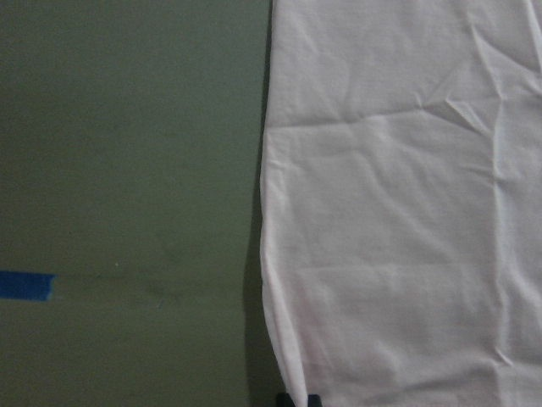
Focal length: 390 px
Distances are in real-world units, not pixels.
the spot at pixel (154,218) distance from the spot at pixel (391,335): 4 in
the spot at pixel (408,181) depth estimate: 7 in
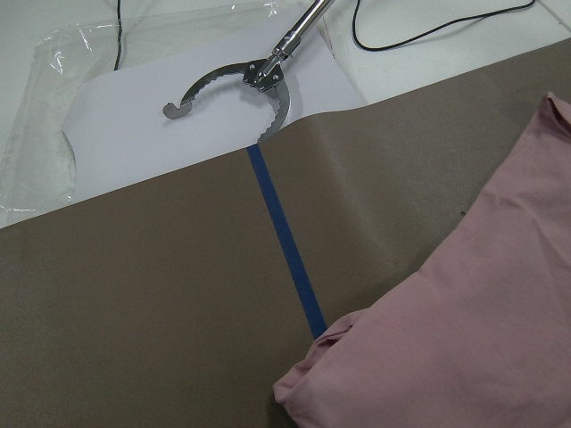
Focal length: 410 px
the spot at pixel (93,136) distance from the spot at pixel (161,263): 11 in
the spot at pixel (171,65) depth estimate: 21 in
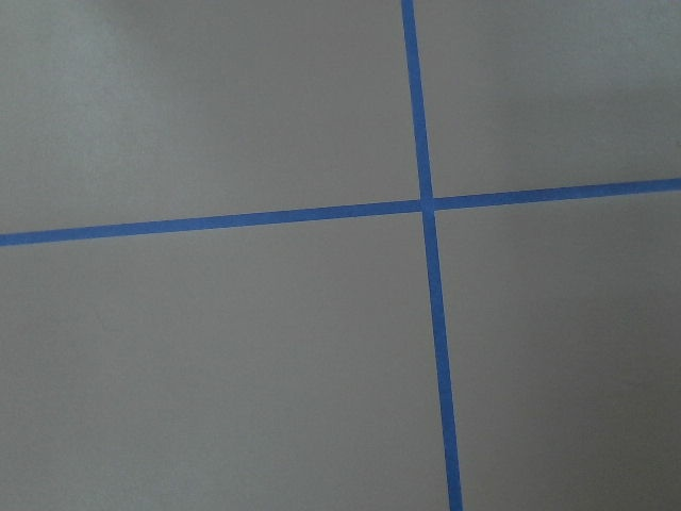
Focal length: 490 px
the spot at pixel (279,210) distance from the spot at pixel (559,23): 11 in
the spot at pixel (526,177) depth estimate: 16 in
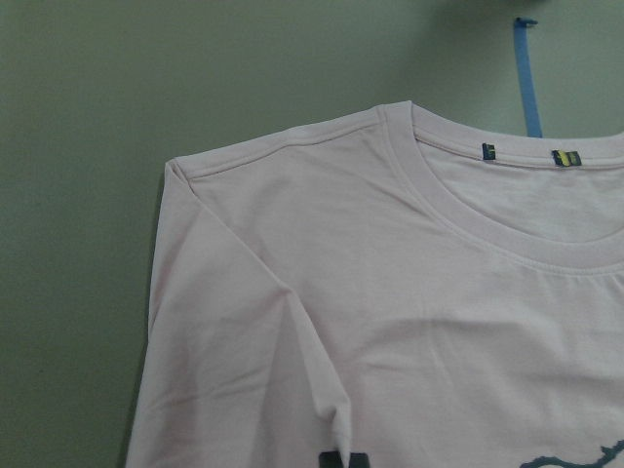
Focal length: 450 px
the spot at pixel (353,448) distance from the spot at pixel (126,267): 6 in
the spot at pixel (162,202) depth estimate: 10 in
